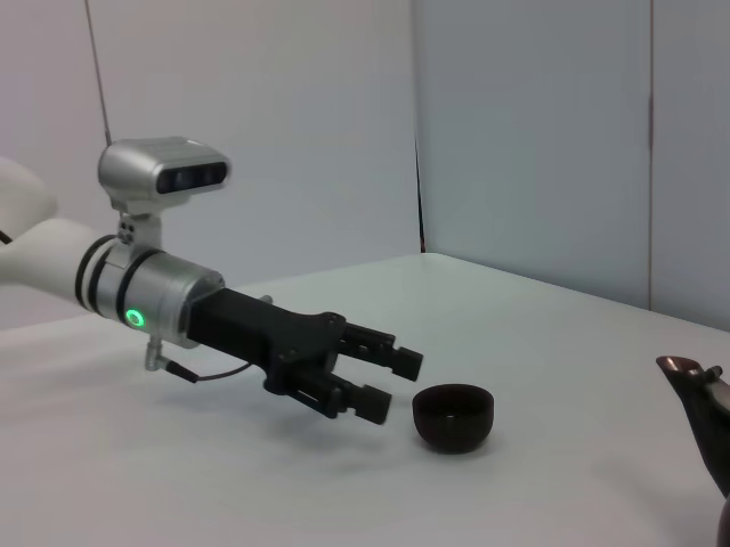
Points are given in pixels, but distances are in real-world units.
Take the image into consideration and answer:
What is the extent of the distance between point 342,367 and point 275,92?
41.4 cm

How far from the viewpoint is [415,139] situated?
0.953 m

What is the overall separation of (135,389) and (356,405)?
243mm

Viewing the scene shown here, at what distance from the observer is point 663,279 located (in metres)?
0.660

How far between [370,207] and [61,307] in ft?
1.321

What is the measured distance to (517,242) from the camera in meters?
0.830

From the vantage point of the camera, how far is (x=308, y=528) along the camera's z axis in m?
0.359

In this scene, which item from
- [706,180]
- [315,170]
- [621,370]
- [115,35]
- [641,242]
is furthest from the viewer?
[315,170]

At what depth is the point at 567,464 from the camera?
404mm

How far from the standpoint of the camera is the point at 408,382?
1.767ft

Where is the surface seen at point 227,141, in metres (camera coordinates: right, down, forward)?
(-0.174, -0.160, 0.832)

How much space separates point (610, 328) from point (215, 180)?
14.90 inches

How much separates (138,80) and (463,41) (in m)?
0.381

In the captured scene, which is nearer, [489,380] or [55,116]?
[489,380]

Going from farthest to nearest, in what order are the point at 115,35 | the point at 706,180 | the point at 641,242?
the point at 115,35 > the point at 641,242 > the point at 706,180

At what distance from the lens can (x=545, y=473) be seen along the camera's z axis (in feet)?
1.297

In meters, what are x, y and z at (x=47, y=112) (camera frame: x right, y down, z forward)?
(-0.344, -0.172, 0.737)

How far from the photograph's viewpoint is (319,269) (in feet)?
3.036

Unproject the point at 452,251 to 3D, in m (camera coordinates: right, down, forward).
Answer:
(0.109, -0.033, 0.948)

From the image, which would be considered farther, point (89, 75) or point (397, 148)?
point (397, 148)

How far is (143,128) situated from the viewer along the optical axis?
78.4cm

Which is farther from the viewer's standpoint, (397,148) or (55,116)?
(397,148)

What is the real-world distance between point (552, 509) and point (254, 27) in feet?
2.166
